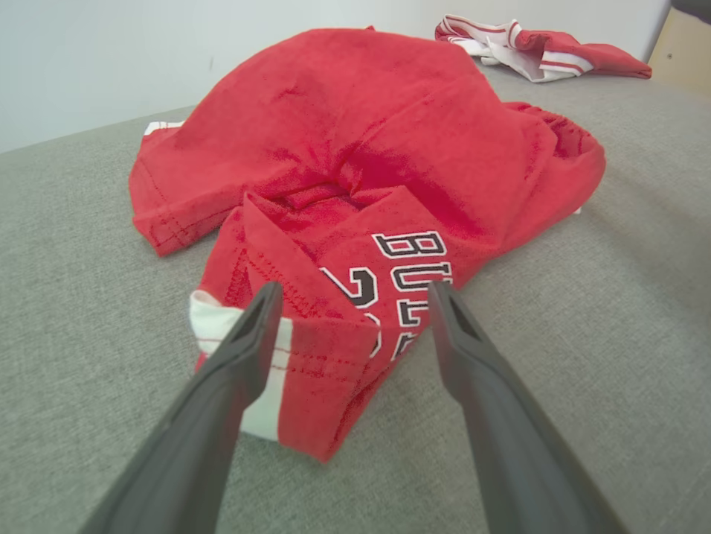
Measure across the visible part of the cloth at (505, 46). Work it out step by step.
True size: about 23.7 cm
Edge pixels: (436, 29), (619, 75)
Size in pixels = sqrt((619 - 436)^2 + (75 - 29)^2) = 189 px
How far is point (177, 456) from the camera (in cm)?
5.9
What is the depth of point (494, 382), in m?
0.074
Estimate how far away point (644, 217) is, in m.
0.228
